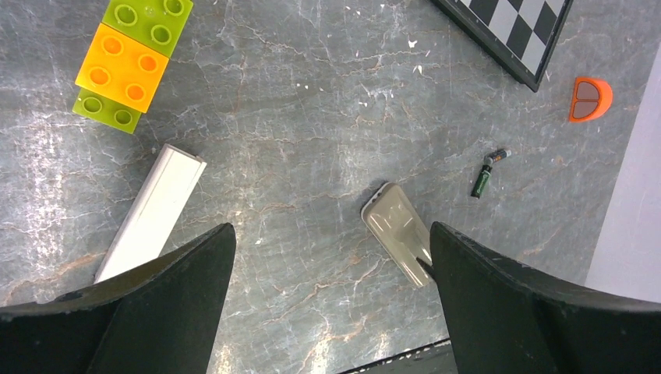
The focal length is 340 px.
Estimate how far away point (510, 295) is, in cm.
8.1
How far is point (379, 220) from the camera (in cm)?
33.3
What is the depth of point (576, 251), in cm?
63.7
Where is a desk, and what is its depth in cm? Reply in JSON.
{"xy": [312, 93], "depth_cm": 27.3}
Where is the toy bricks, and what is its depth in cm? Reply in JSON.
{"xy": [125, 65], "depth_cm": 16.4}
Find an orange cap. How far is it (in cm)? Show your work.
Location: (590, 99)
Opposite edges: (588, 120), (595, 78)
Size in pixels = √((595 − 588)² + (120 − 78)²) = 43 px
Actual size ≈ 5.9 cm
Depth = focal length × actual size / size in pixels = 340 × 5.9 / 43 = 46.7 cm
